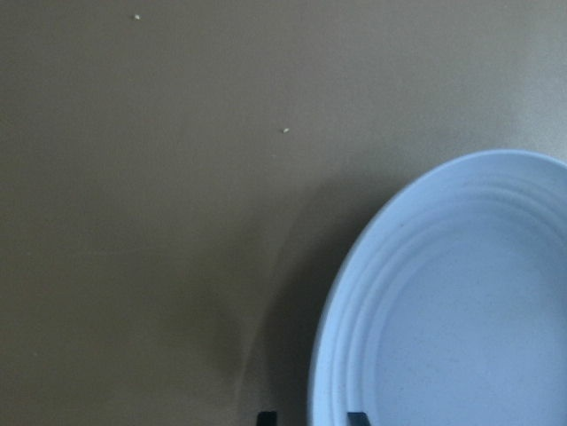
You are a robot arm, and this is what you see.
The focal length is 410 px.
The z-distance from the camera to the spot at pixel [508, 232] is 22.7 cm.
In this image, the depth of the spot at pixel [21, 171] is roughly 15.7 cm.
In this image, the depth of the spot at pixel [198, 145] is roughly 18.1 cm.
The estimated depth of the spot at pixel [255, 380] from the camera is 18.0 cm.
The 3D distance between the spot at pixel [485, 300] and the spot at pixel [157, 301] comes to 16.8 cm.
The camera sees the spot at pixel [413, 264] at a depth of 20.3 cm.
